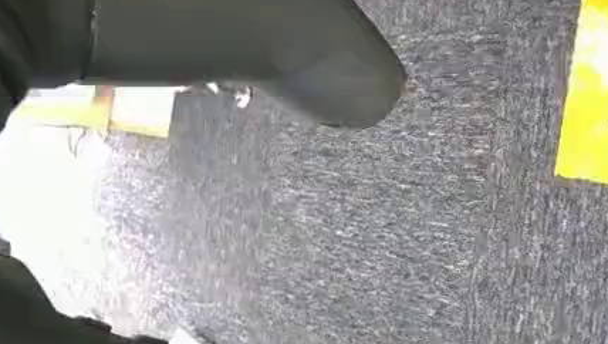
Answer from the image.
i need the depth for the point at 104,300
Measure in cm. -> 185.1 cm.
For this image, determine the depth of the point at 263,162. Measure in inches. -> 47.1 in.
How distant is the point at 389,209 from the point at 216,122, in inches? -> 23.3 in.
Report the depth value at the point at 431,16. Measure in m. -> 0.868 m.
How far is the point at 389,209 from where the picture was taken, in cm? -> 89.0 cm.
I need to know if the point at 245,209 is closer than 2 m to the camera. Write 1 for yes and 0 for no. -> 1
